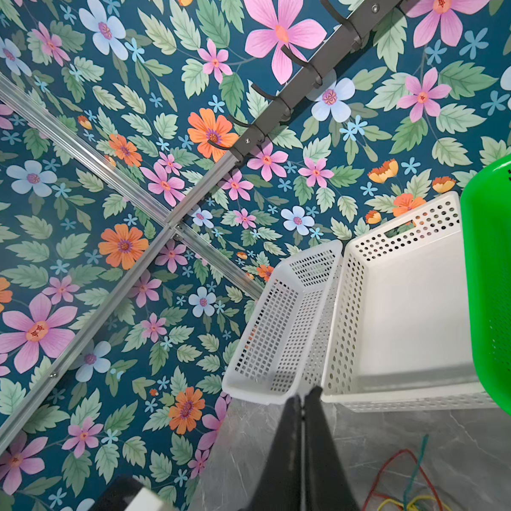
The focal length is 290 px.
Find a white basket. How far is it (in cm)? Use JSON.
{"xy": [275, 366], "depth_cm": 72.0}
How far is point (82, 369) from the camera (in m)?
0.665
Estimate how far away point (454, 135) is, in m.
0.470
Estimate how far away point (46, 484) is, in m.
0.579
